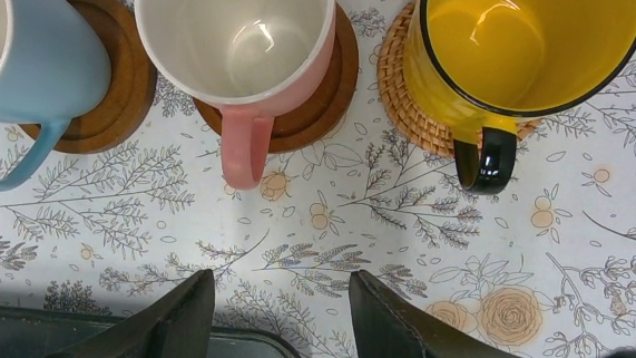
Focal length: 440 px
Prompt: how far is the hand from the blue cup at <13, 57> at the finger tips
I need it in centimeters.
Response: 15.6 cm.

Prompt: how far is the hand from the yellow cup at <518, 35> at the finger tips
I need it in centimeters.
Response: 21.2 cm.

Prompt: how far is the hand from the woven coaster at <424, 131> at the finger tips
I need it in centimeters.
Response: 16.7 cm.

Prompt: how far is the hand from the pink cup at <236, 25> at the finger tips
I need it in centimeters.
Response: 18.1 cm.

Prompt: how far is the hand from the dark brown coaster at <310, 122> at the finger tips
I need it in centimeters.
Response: 15.0 cm.

